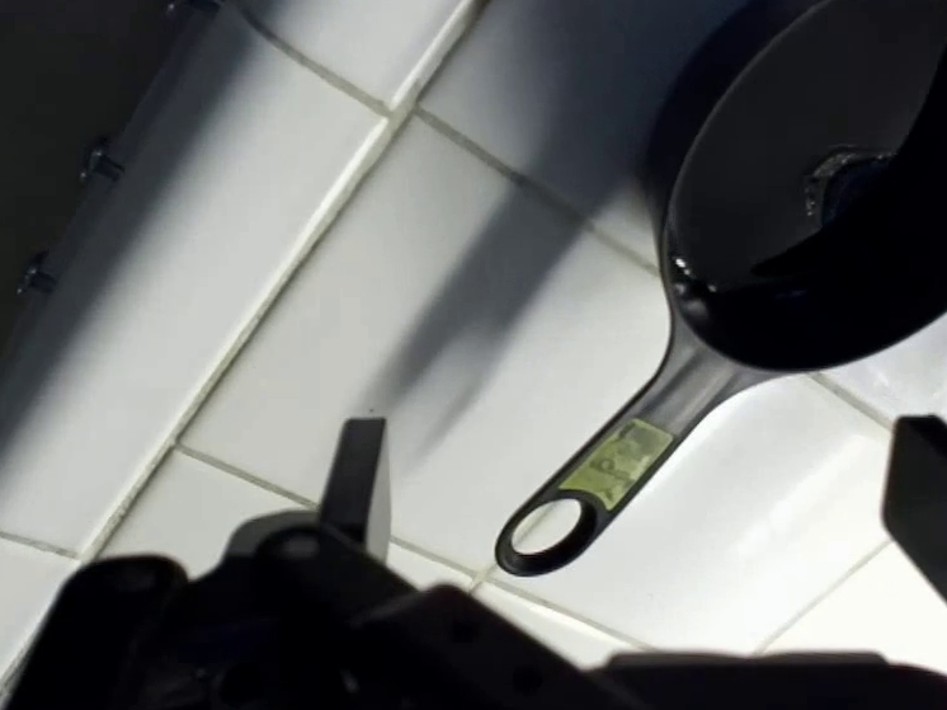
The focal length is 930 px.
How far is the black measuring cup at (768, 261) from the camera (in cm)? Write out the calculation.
True span ≈ 6.8 cm
Endpoints: (667, 108), (837, 366)
Apparent span = √((837 − 667)² + (366 − 108)²) = 309 px
Distance = focal length × true span / apparent span = 930 × 6.8 / 309 = 20.5 cm
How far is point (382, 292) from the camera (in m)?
0.233
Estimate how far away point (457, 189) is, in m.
0.220
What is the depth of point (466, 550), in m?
0.287
